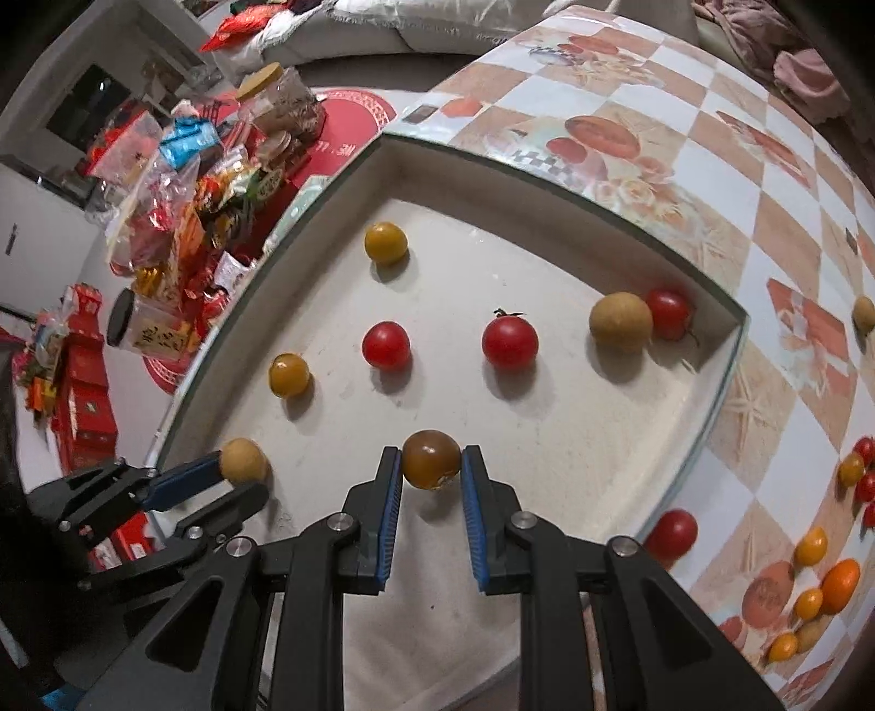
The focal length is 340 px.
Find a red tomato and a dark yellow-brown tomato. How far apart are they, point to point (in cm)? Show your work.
Red tomato: at (671, 534), depth ~ 9.8 cm
Dark yellow-brown tomato: at (431, 458), depth ~ 12.0 cm
Difference across the image ~ 10.3 cm
Depth difference = 12.0 - 9.8 = 2.2 cm
Straight-line distance = sqrt(difference across the image**2 + depth difference**2) = sqrt(10.3**2 + 2.2**2) = 10.5 cm
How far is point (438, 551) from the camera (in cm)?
13.6
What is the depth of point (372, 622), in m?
0.14
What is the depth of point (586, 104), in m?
0.17
